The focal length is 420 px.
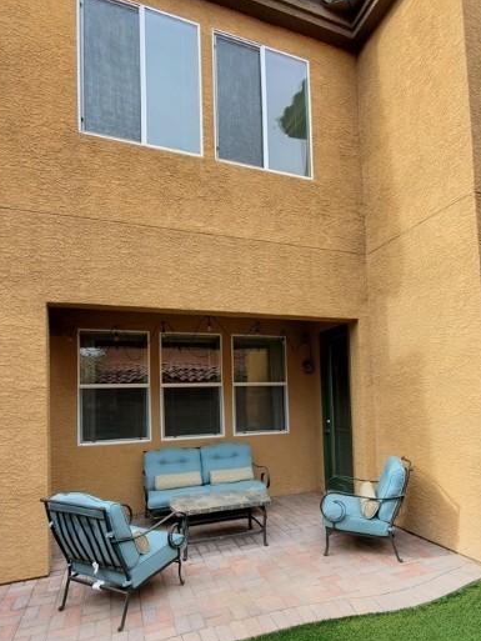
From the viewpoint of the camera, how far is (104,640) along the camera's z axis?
346 centimetres

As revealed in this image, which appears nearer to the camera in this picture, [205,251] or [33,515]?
[33,515]

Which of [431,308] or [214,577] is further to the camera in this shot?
[431,308]

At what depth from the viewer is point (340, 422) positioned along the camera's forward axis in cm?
758

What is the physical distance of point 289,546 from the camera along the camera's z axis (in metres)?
5.32

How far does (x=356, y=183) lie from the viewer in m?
7.36

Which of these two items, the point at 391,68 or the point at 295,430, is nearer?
the point at 391,68

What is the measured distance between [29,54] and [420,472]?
7.44 metres

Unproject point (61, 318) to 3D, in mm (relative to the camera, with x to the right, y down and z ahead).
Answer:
(-2883, 17, 7290)

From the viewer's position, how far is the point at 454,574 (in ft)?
13.9

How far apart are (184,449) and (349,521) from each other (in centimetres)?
307

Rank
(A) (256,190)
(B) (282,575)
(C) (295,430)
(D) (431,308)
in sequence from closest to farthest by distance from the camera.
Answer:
(B) (282,575) < (D) (431,308) < (A) (256,190) < (C) (295,430)

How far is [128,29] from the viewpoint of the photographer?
6.66m

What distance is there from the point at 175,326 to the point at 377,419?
12.8ft

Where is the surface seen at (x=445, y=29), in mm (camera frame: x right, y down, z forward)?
(2645, -3667, 5725)

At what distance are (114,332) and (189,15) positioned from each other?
490cm

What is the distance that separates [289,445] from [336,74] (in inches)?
260

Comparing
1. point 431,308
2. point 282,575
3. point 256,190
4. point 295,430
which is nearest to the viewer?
point 282,575

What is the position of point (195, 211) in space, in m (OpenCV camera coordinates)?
(-0.60, -1.49, 6.35)

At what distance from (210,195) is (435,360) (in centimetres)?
394

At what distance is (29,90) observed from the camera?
19.6ft

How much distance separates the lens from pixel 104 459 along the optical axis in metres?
7.04

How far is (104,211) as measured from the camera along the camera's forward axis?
5.93 m
